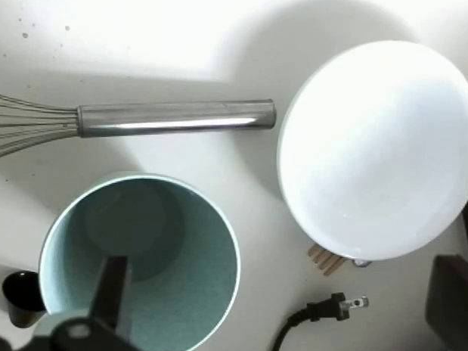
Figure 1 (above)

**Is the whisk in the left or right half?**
left

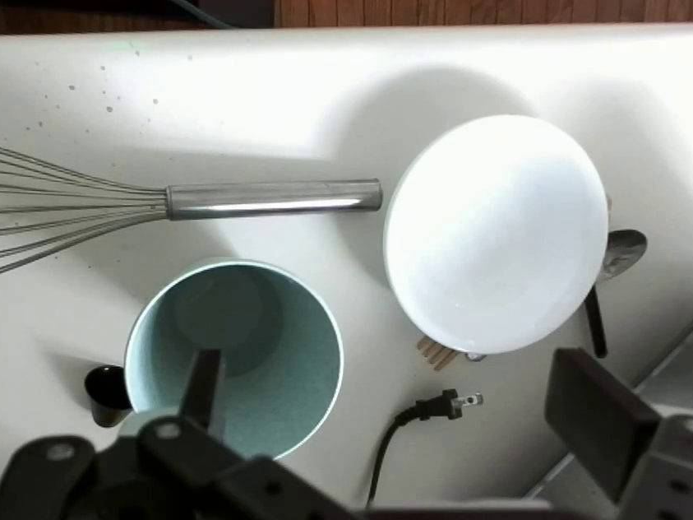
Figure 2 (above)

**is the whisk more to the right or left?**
left

